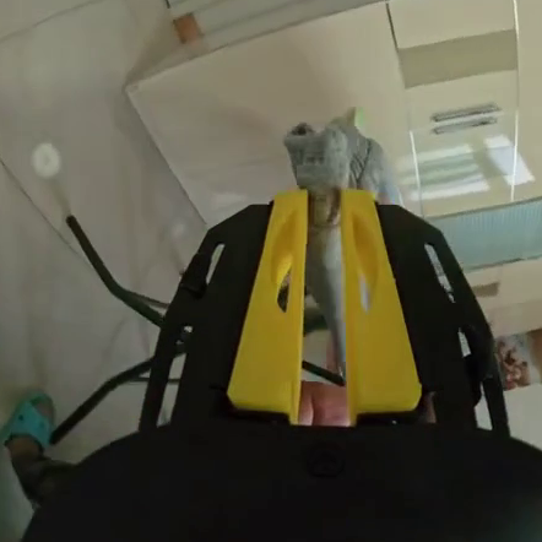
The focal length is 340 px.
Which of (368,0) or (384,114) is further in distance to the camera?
(384,114)

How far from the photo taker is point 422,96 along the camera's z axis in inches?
41.48

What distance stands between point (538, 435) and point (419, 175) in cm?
243.9

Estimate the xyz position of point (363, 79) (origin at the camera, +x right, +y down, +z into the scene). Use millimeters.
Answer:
(316, -657, 1036)

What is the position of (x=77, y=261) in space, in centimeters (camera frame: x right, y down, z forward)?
(-61.5, -0.6, 101.9)

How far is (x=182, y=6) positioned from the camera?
1.345m

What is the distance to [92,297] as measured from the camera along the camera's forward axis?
3.517 ft

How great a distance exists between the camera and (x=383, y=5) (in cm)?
81.7

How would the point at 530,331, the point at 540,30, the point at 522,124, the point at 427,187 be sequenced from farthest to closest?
the point at 530,331 → the point at 427,187 → the point at 522,124 → the point at 540,30

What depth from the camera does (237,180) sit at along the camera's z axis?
1.487 metres

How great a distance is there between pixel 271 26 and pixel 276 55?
11.7 cm

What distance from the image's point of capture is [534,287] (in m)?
1.942

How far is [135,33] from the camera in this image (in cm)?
118.5

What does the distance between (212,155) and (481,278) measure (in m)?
1.744

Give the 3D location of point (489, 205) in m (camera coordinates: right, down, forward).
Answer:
(1.065, -0.282, 1.442)

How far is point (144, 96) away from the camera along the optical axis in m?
1.188

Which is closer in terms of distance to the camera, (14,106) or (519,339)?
(14,106)

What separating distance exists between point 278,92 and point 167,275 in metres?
0.865

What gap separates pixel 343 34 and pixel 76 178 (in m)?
0.995

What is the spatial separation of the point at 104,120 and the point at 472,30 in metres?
1.339

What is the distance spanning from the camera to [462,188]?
1385mm

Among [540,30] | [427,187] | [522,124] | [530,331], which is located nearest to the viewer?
[540,30]

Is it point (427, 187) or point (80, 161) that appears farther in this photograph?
point (427, 187)
